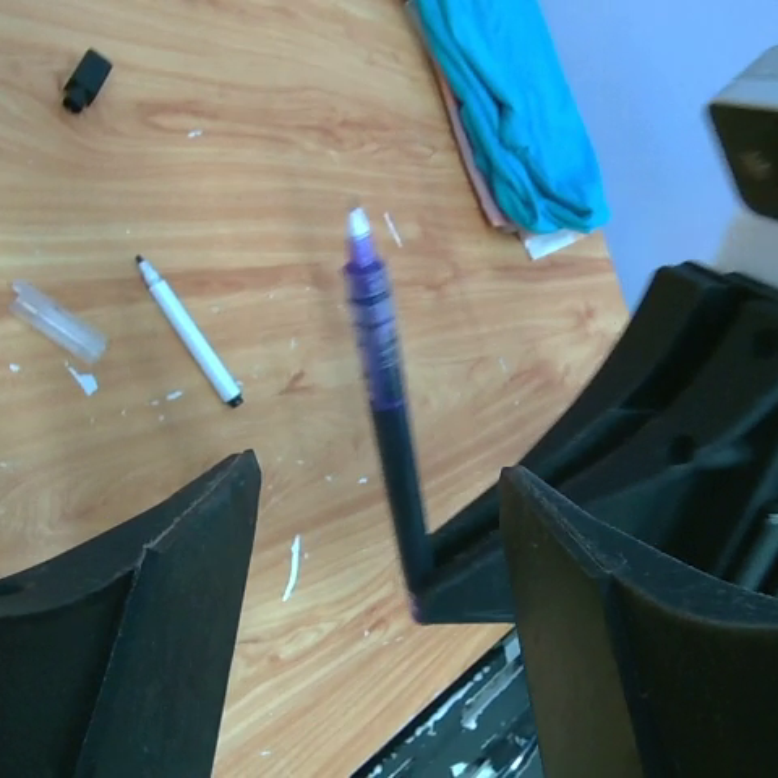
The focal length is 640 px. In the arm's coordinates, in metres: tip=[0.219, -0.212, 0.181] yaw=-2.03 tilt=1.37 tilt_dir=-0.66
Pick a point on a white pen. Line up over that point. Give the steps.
White pen: pixel (192, 333)
Where the gripper would land: (97, 552)
Offset right in the picture ≈ 0.020 m
Offset up in the picture ≈ 0.108 m
Picture right, in the arm's axes = (cos(yaw), sin(yaw)) = (cos(-2.03), sin(-2.03)) = (-0.443, -0.896)
Picture up, in the arm's axes = (-sin(yaw), cos(yaw)) = (0.896, -0.443)
Move = offset right × picture right + offset up × picture up = 0.020 × (-0.443, -0.896) + 0.108 × (0.896, -0.443) = (0.088, -0.066) m
Goal = tip + move = (0.219, -0.212) + (0.088, -0.066) = (0.307, -0.278) m
Length of the move = √(0.088² + (-0.066)²) = 0.110 m
Already lined up (within 0.02 m)? 0.110 ≥ 0.02, so no
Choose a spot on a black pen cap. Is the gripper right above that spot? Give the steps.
Black pen cap: pixel (86, 78)
Where the gripper would land: (97, 552)
Offset right in the picture ≈ -0.057 m
Offset up in the picture ≈ 0.212 m
Picture right, in the arm's axes = (cos(yaw), sin(yaw)) = (cos(-2.03), sin(-2.03)) = (-0.443, -0.896)
Picture up, in the arm's axes = (-sin(yaw), cos(yaw)) = (0.896, -0.443)
Move = offset right × picture right + offset up × picture up = -0.057 × (-0.443, -0.896) + 0.212 × (0.896, -0.443) = (0.215, -0.043) m
Goal = tip + move = (0.219, -0.212) + (0.215, -0.043) = (0.434, -0.255) m
Length of the move = √(0.215² + (-0.043)²) = 0.219 m
Lined up (within 0.02 m)? 0.219 ≥ 0.02, so no
